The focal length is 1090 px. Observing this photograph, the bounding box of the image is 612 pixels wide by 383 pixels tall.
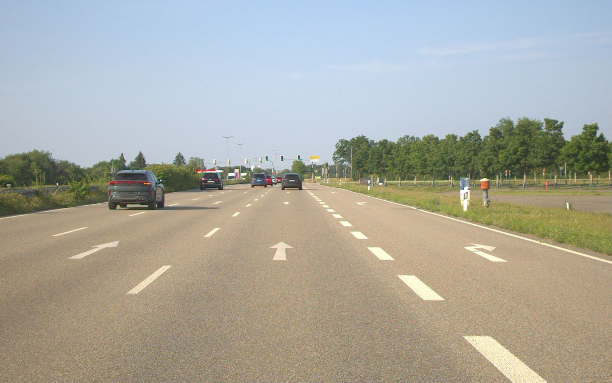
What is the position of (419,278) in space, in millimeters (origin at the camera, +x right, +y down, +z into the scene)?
(1647, 1285, 15548)

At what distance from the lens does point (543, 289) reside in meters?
14.3

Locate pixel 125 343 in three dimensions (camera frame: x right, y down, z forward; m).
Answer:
(-1.58, 1.37, 9.68)

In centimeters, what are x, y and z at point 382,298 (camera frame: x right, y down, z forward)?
(94, 132, 1312)

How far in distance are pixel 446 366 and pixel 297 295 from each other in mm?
4916

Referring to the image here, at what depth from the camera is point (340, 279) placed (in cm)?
1548

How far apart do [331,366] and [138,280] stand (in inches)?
273

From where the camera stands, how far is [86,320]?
36.6 feet

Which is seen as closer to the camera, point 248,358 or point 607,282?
point 248,358

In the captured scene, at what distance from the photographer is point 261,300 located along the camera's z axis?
12.9 meters

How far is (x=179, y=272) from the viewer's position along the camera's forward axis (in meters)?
16.3

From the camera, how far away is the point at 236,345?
9.49 meters

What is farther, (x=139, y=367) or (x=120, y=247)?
(x=120, y=247)

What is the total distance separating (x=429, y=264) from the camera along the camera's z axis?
17981 millimetres

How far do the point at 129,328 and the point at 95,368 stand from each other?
2024 mm

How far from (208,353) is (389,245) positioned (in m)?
13.3

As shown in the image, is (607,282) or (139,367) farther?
(607,282)

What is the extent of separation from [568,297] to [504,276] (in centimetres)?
254

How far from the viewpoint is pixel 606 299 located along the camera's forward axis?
13.3m

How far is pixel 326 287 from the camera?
14.4 m

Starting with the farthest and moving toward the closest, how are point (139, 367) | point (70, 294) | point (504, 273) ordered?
point (504, 273) → point (70, 294) → point (139, 367)

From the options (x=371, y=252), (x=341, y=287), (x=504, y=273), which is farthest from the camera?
(x=371, y=252)

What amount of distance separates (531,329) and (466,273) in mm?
5961
